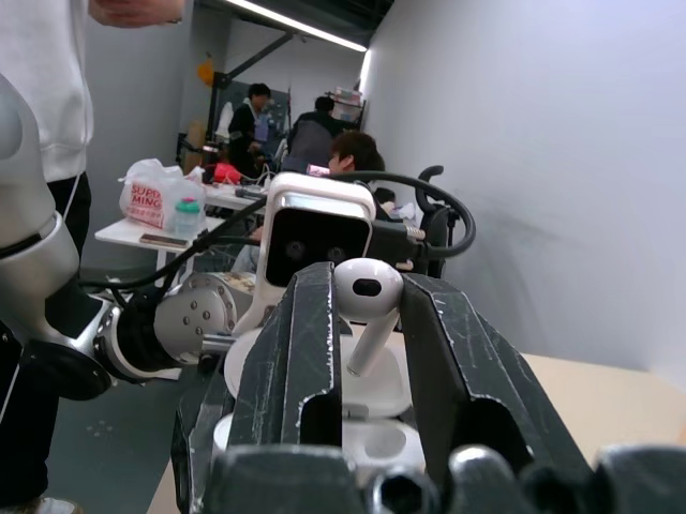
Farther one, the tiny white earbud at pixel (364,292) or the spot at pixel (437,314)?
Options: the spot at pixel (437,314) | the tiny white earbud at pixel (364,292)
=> the tiny white earbud at pixel (364,292)
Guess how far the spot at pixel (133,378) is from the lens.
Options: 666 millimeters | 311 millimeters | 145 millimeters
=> 311 millimeters
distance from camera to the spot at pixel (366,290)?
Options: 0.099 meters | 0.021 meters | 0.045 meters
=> 0.099 meters
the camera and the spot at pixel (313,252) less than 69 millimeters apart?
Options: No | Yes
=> No
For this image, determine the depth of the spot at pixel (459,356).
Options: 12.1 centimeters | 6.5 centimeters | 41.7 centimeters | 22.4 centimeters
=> 6.5 centimeters
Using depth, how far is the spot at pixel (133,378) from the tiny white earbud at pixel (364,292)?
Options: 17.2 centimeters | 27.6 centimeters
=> 27.6 centimeters
